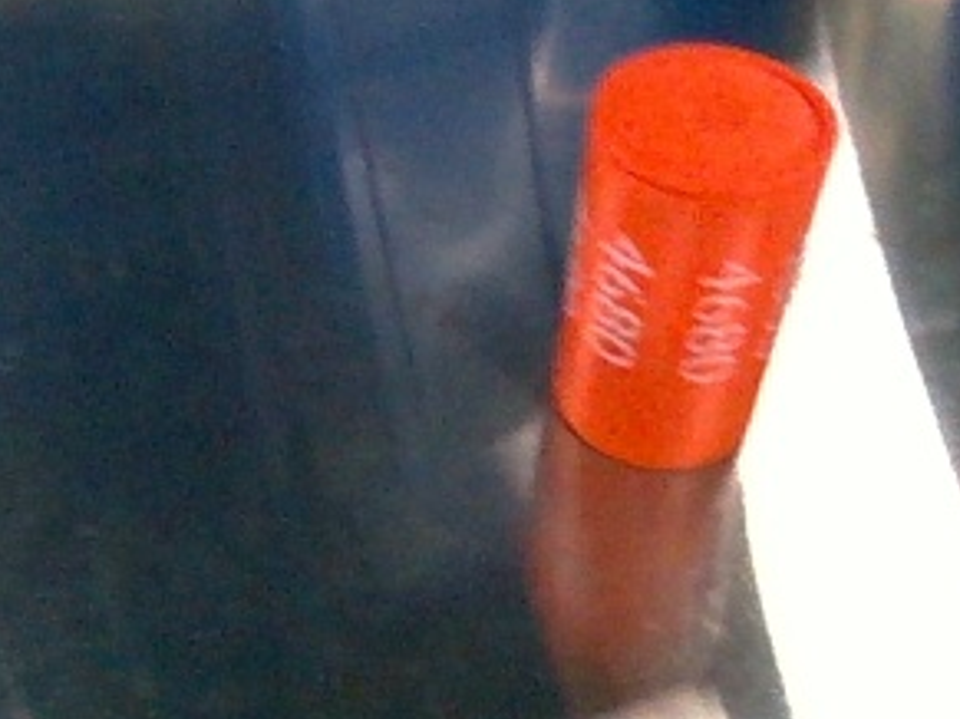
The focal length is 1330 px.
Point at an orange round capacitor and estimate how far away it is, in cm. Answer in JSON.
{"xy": [710, 136], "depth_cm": 24.9}
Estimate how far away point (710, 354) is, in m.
0.266
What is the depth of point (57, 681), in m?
0.261
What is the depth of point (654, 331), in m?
0.264
